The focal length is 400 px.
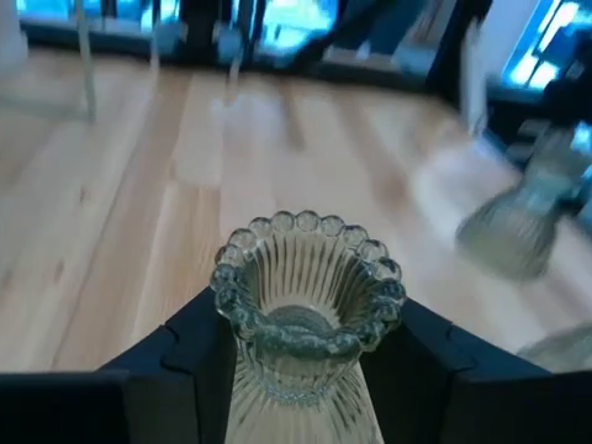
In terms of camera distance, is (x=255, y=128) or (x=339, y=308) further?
(x=255, y=128)

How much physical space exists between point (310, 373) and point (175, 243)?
0.204 metres

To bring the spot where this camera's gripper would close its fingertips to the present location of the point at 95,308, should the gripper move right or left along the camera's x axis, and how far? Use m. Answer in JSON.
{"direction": "left", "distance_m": 0.111}

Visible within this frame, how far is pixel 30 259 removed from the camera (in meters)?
0.229

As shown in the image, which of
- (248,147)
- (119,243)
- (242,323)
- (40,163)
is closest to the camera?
(242,323)

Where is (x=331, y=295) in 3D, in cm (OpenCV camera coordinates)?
(0.9, 1.9, 10.5)

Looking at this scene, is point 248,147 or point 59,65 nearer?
point 248,147

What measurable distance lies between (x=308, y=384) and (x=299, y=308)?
0.085 feet

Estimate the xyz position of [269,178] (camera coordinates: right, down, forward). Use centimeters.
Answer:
(-2.5, -3.9, 35.7)

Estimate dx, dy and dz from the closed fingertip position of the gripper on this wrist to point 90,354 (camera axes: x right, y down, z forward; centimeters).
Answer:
(-10.3, 4.6, 8.0)

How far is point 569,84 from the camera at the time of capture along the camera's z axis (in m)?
0.651

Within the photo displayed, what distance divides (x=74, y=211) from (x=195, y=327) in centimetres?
24.4

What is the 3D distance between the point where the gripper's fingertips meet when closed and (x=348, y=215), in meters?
0.231

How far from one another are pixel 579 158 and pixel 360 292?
0.259m

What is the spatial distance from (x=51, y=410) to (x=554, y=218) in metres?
0.345

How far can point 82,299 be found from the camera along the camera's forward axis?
0.214 meters

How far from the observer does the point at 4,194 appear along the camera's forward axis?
0.884 ft

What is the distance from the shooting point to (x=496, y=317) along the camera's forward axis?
27.2 centimetres

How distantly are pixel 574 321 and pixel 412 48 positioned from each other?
462 mm

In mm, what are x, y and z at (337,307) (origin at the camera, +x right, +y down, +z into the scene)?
(10, 22, 105)

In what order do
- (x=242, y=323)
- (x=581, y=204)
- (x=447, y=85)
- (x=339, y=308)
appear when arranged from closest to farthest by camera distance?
(x=242, y=323) → (x=339, y=308) → (x=581, y=204) → (x=447, y=85)

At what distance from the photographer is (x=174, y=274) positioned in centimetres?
24.3

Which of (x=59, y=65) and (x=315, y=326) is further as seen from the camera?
(x=59, y=65)

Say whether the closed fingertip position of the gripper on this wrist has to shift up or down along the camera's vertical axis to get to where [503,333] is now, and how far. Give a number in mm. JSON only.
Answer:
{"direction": "down", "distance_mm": 50}

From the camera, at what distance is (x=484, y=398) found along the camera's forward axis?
0.177 ft

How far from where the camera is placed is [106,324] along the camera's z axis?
0.673 feet

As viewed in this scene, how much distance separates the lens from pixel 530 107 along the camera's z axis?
658 mm
